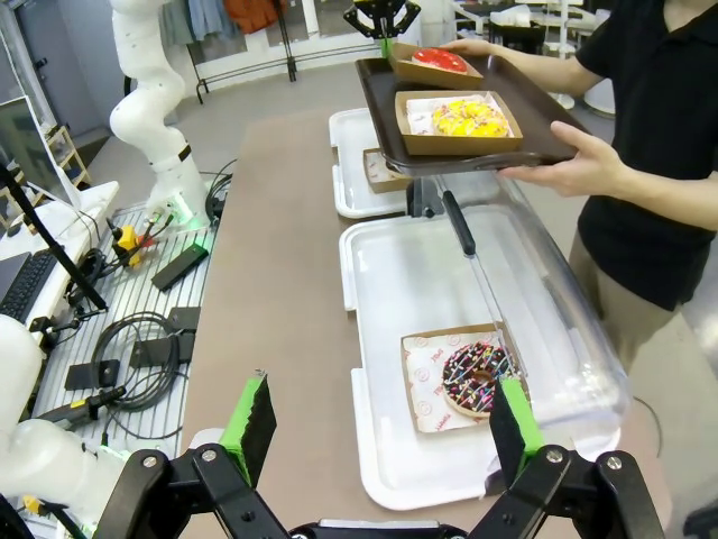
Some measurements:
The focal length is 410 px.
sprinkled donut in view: yep
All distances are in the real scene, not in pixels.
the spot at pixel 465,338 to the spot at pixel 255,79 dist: 4.37 meters
